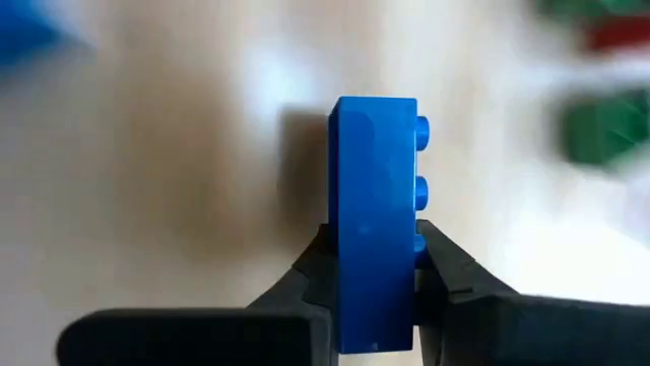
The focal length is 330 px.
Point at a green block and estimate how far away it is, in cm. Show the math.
Pixel: (605, 130)
Edge pixels: (601, 99), (614, 159)
Apparent span = √((614 - 601)² + (159 - 99)²) = 61 px
Real span ≈ 2.6 cm
Depth = focal length · real span / apparent span = 330 · 2.6 / 61 = 14.1 cm
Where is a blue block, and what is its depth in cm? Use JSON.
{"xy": [378, 128], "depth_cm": 7.7}
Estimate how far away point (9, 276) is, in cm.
9.0
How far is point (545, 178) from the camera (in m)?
0.158
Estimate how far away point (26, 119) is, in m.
0.085
